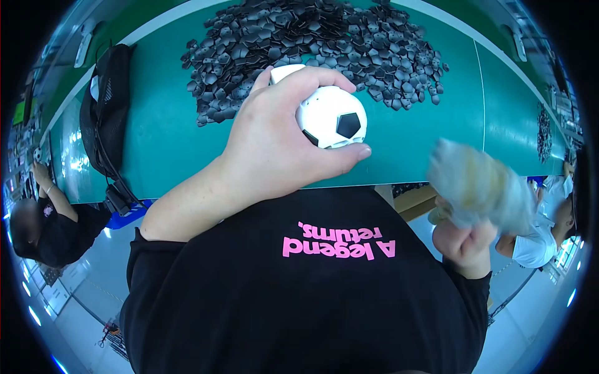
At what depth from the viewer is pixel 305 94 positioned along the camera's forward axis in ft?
0.41

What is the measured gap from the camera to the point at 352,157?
14.0 centimetres

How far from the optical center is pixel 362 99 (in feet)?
0.83

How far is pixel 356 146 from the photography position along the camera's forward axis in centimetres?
13.9

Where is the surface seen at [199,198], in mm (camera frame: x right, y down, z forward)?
(-92, 6, 162)

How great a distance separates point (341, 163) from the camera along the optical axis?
0.14 m

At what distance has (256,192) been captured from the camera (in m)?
0.15

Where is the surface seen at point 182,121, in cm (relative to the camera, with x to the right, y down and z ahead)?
(-18.5, -11.4, 25.3)

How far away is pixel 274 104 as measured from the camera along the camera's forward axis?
0.382ft

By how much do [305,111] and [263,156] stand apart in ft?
0.15

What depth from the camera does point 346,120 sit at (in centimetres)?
12.1

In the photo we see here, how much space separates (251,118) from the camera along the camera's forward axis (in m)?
0.12

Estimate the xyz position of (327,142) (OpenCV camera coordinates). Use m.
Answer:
(0.022, -0.036, 0.134)
